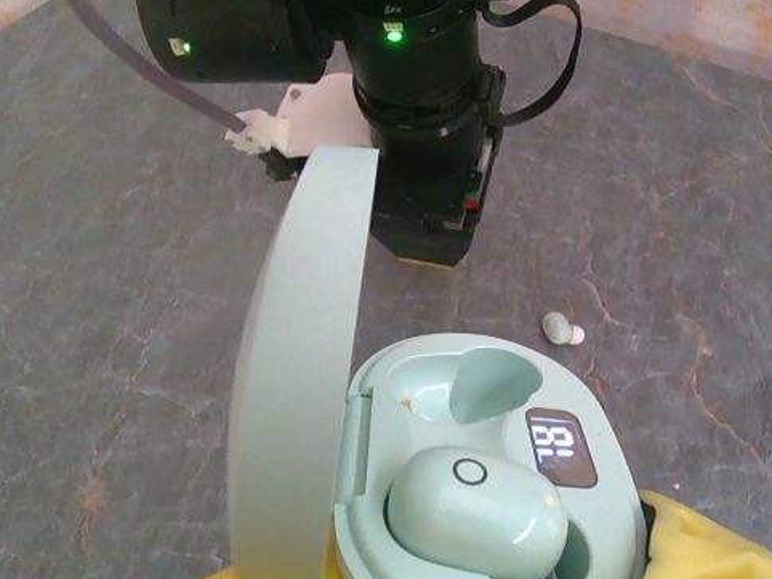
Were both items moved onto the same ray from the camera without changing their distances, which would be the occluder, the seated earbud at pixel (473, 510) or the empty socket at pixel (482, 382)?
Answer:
the seated earbud
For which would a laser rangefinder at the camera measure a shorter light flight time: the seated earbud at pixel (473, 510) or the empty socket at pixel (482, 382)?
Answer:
the seated earbud
